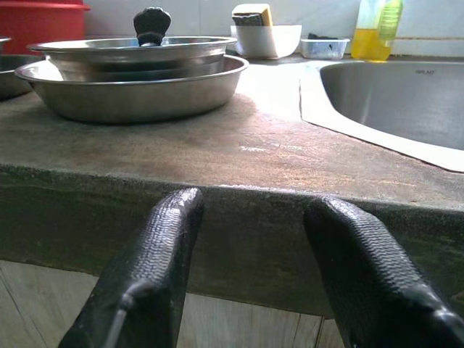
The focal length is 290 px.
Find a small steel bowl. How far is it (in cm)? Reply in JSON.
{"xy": [117, 101], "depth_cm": 19.4}
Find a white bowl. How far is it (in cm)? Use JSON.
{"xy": [266, 43], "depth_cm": 52.3}
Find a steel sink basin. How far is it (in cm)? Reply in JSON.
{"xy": [403, 106], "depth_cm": 57.0}
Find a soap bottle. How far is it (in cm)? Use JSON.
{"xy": [379, 16], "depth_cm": 51.8}
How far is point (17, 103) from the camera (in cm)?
27.2
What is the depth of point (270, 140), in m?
0.186
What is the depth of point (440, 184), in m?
0.135
